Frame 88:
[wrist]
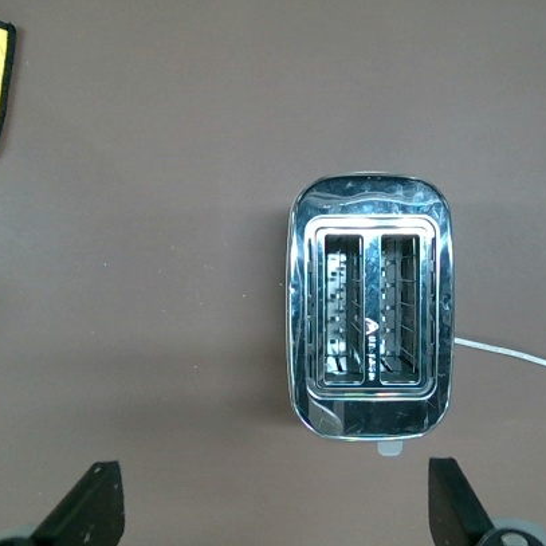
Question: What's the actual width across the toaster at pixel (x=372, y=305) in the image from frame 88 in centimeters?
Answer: Somewhere near 15.7 cm.

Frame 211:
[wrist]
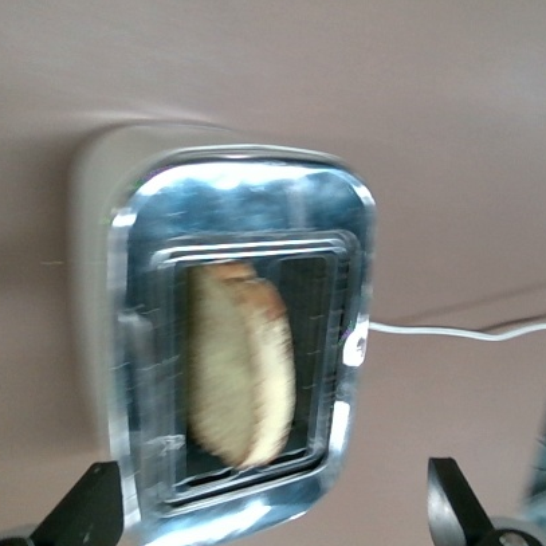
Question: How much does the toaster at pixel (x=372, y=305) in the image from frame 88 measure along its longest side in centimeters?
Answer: 24.6 cm end to end.

